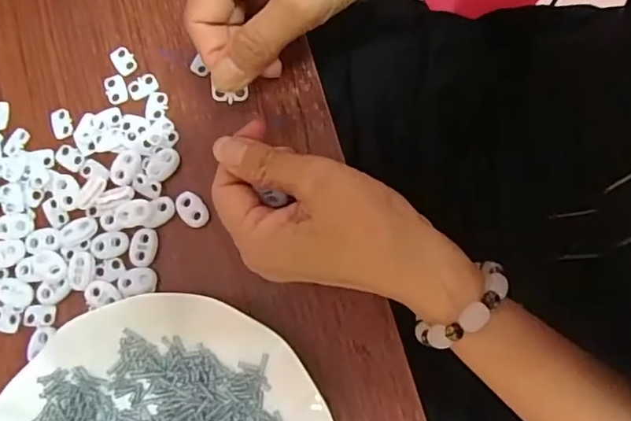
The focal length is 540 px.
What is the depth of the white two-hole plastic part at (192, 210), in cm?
32.6
